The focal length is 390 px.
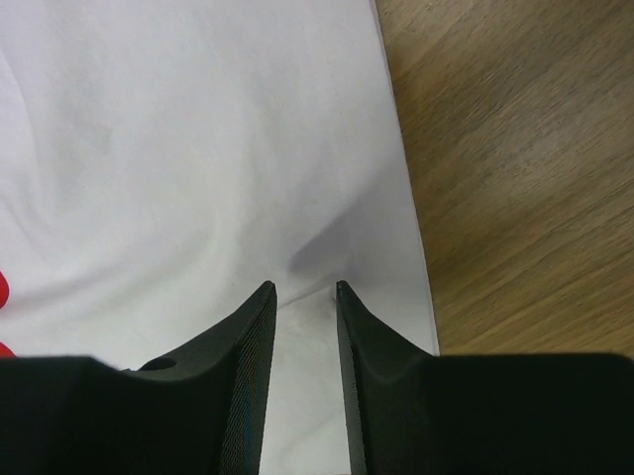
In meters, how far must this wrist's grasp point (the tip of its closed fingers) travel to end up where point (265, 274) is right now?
0.024

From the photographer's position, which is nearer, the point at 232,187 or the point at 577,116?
the point at 577,116

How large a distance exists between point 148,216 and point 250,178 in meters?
0.053

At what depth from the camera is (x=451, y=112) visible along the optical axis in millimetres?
125

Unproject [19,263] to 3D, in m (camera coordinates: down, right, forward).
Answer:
(0.013, -0.156, 0.199)

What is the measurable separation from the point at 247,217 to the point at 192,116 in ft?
0.142

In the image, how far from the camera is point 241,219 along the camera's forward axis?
0.518 feet

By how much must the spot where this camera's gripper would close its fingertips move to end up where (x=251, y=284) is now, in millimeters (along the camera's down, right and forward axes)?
(0, -24, 20)

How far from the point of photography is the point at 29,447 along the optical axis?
0.030m

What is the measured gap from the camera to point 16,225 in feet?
0.621

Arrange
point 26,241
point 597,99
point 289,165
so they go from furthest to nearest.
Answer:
point 26,241 → point 289,165 → point 597,99

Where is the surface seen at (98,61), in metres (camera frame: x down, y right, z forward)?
(-0.068, -0.084, 0.146)

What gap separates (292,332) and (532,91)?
0.424 ft

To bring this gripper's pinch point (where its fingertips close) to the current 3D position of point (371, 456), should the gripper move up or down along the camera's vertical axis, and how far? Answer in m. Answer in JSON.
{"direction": "down", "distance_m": 0.017}

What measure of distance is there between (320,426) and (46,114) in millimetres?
188

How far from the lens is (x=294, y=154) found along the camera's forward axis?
142 millimetres

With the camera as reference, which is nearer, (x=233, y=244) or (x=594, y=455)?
(x=594, y=455)

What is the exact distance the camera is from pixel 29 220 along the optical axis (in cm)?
18.6

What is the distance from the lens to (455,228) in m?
0.139

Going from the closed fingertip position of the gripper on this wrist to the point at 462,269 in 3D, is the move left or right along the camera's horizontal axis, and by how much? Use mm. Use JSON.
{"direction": "right", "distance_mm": 59}

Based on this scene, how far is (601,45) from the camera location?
109 millimetres

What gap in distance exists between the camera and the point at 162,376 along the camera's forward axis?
6.3 centimetres

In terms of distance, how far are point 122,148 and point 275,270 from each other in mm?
80

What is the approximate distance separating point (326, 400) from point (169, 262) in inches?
3.84

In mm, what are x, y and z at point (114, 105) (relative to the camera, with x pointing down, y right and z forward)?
(-53, -81, 152)

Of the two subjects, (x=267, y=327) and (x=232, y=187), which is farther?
(x=232, y=187)

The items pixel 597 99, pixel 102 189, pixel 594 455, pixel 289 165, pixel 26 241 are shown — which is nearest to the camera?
pixel 594 455
